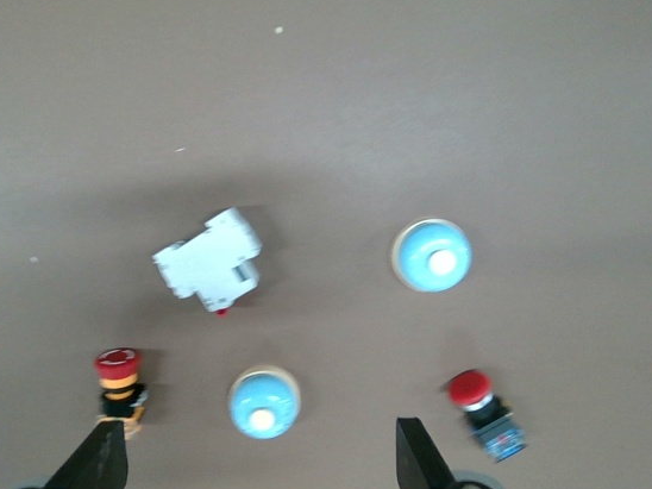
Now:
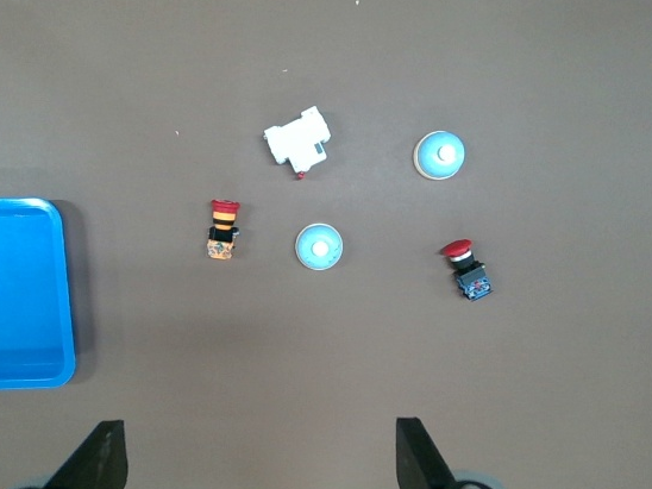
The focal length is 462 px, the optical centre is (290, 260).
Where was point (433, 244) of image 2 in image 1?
[433, 379]
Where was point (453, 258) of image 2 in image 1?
[466, 407]
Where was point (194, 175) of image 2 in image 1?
[69, 317]
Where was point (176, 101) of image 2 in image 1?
[24, 213]
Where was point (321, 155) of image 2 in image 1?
[246, 283]
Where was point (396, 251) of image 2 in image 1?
[380, 394]
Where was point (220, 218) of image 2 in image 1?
[111, 386]
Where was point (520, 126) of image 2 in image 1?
[553, 196]
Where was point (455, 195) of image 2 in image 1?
[459, 308]
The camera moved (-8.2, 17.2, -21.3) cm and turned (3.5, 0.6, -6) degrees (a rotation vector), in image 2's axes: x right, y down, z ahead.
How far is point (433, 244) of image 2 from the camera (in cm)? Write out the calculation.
Match in image 1: (433, 379)
Lens distortion: small
Corrected for the turn = (433, 379) rotated by (-3.5, -0.6, 6) degrees = (415, 424)
Parallax in y = 424 - 244 = 180 px
Pixels from centre = 424 - 260 = 164 px
Depth = (focal length * move down - pixels from centre * move ahead) / parallax = (462 * 17.2 - 164 * (-21.3)) / 180 = (7946.4 - (-3493.2)) / 180 = 11439.6 / 180 = 63.6 cm
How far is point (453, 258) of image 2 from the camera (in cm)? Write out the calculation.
Match in image 1: (466, 407)
Lens distortion: small
Corrected for the turn = (466, 407) rotated by (-3.5, -0.6, 6) degrees = (446, 456)
Parallax in y = 456 - 258 = 198 px
Pixels from centre = 456 - 260 = 196 px
Depth = (focal length * move down - pixels from centre * move ahead) / parallax = (462 * 17.2 - 196 * (-21.3)) / 198 = (7946.4 - (-4174.8)) / 198 = 12121.2 / 198 = 61.2 cm
